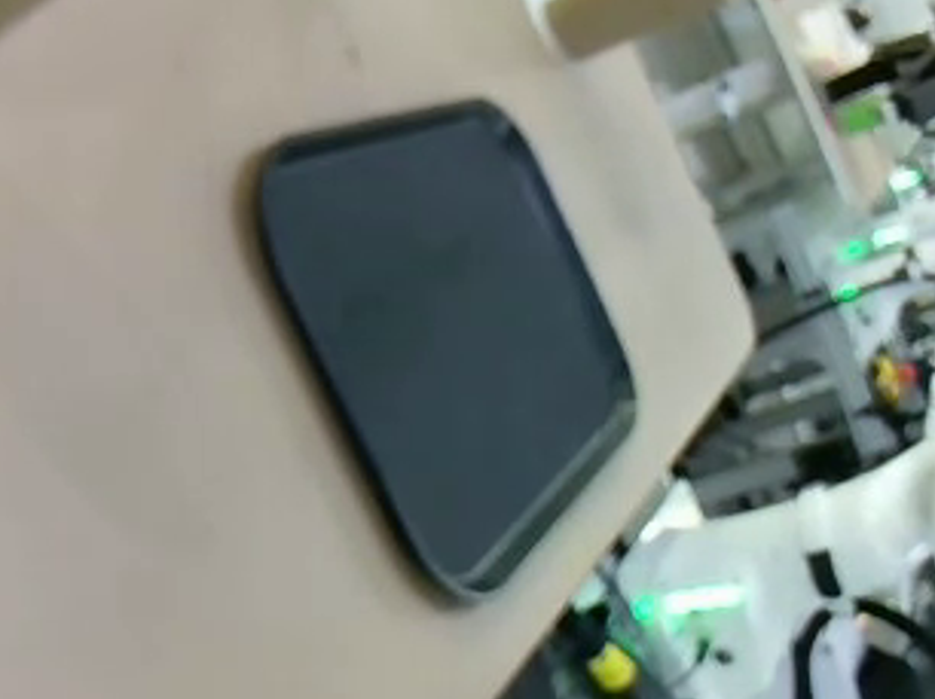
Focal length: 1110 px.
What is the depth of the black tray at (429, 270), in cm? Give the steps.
True span ≈ 26.3 cm
Edges: (361, 126), (548, 528)
Span in pixels = √((548 - 361)² + (528 - 126)²) = 443 px
Depth = focal length · true span / span in pixels = 1110 · 26.3 / 443 = 65.9 cm
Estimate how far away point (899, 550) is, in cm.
99.2
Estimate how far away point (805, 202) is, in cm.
256.7
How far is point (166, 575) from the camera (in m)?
0.420
